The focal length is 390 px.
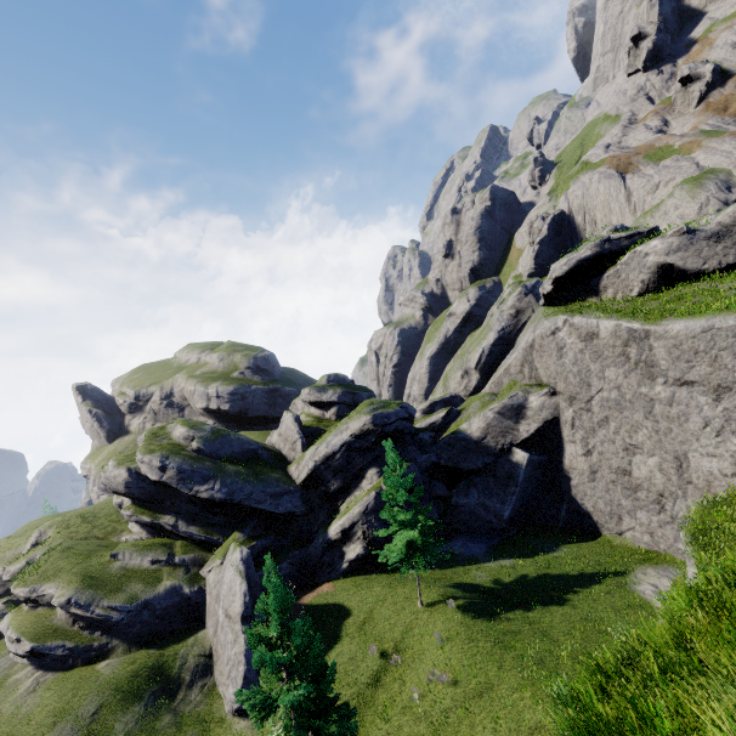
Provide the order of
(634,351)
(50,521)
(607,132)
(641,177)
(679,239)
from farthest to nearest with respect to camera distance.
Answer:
(607,132), (641,177), (50,521), (679,239), (634,351)

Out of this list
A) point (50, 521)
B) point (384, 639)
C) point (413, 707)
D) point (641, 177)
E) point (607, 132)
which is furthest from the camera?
point (607, 132)

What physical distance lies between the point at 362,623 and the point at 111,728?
1493 cm

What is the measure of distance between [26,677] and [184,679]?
10754 millimetres

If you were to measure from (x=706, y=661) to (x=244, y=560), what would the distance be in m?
26.1

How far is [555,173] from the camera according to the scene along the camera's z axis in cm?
7676

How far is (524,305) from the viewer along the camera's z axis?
47978 mm

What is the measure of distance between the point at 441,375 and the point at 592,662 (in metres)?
59.3

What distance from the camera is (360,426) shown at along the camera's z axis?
31818mm

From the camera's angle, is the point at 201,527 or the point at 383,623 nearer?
the point at 383,623

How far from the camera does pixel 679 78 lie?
56.4 m

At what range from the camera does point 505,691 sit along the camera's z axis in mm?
17715

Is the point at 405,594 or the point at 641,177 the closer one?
the point at 405,594

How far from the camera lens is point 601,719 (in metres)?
6.93

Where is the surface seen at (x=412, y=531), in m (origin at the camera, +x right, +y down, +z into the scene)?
(2.77, 10.19, 24.28)

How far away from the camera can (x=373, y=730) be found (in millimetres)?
18997

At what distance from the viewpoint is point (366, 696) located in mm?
21062

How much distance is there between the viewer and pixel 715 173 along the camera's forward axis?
40049 millimetres

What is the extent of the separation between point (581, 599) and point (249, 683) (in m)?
20.2

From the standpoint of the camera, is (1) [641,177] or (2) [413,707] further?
(1) [641,177]

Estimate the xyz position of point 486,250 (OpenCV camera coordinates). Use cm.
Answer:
(2228, -2207, 7291)

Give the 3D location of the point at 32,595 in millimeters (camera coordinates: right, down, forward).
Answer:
(-25084, 17001, 29248)

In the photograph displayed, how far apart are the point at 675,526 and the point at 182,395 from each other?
202ft
